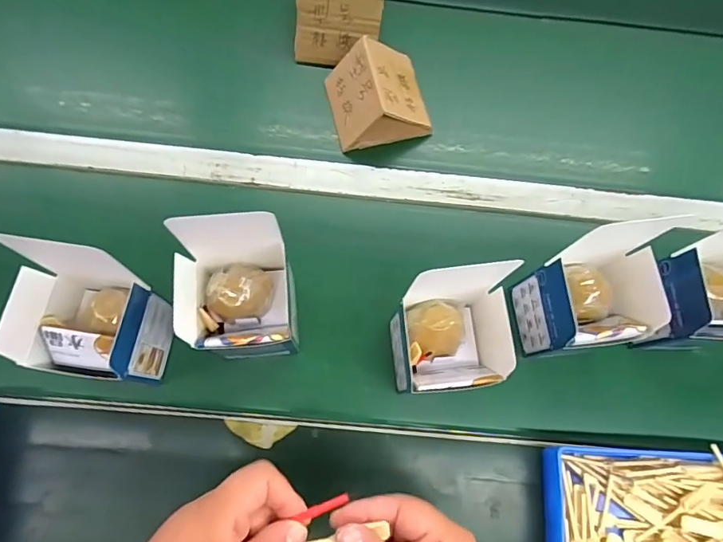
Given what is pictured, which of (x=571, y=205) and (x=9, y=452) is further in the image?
(x=571, y=205)

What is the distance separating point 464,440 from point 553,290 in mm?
177

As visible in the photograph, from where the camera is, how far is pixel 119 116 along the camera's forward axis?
0.56 meters

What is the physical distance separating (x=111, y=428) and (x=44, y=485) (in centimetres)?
7.4

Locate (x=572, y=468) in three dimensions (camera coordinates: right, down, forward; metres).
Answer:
(0.207, 0.193, 0.449)

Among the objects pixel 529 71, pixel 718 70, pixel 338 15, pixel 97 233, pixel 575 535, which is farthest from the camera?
pixel 529 71

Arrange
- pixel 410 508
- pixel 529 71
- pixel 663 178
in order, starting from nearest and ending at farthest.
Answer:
pixel 410 508, pixel 663 178, pixel 529 71

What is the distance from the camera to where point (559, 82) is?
133.5 cm

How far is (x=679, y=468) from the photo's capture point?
0.44 meters

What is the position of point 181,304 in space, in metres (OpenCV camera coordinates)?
(-0.152, 0.028, 0.389)

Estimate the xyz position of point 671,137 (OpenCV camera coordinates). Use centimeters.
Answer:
(80.1, -34.5, 118.5)

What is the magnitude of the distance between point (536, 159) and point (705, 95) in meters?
0.85

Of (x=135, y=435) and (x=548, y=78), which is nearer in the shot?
(x=135, y=435)

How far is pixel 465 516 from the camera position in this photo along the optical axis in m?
0.45

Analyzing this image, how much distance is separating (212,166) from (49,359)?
26.0 centimetres

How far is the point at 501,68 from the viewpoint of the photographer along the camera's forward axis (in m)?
1.40

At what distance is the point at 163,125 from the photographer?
571 mm

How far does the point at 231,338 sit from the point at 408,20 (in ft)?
4.39

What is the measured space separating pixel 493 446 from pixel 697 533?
0.643ft

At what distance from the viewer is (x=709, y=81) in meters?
1.09

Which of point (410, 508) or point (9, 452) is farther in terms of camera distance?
point (9, 452)

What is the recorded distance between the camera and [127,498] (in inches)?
17.78

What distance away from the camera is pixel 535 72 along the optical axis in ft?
4.45
